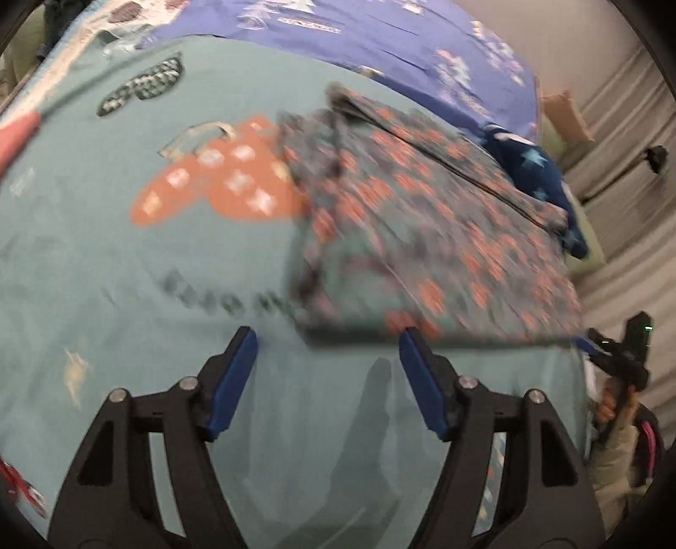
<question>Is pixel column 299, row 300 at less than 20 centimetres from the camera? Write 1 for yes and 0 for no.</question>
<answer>1</answer>
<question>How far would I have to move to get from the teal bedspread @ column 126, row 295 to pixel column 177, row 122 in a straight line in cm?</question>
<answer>20.0</answer>
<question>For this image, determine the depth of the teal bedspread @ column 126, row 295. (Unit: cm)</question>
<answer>12.1</answer>
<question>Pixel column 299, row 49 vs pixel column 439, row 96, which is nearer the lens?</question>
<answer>pixel column 299, row 49</answer>
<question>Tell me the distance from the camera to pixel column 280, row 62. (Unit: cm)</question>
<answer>28.4</answer>
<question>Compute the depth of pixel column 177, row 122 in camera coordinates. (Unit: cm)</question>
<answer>21.2</answer>
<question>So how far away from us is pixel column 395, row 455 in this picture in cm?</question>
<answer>10.0</answer>
